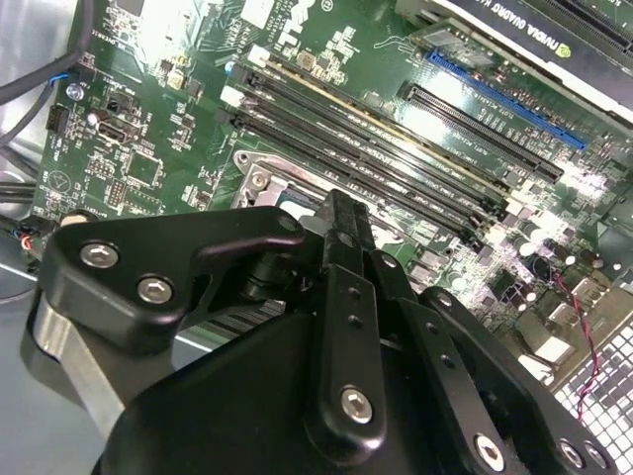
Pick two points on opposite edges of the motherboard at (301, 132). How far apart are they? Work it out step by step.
Actual size ≈ 29.4 cm
Edges: (74, 71), (615, 216)
Size in pixels = √((615 − 74)² + (216 − 71)²) = 560 px
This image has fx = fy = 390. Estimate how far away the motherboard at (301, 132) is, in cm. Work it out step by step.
Distance = focal length × actual size ÷ size in pixels = 390 × 29.4 ÷ 560 = 20.5 cm
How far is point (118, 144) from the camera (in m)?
0.21
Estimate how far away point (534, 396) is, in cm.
8.9
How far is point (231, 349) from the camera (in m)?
0.07
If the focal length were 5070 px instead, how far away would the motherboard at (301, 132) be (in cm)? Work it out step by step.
Distance = focal length × actual size ÷ size in pixels = 5070 × 29.4 ÷ 560 = 266.2 cm
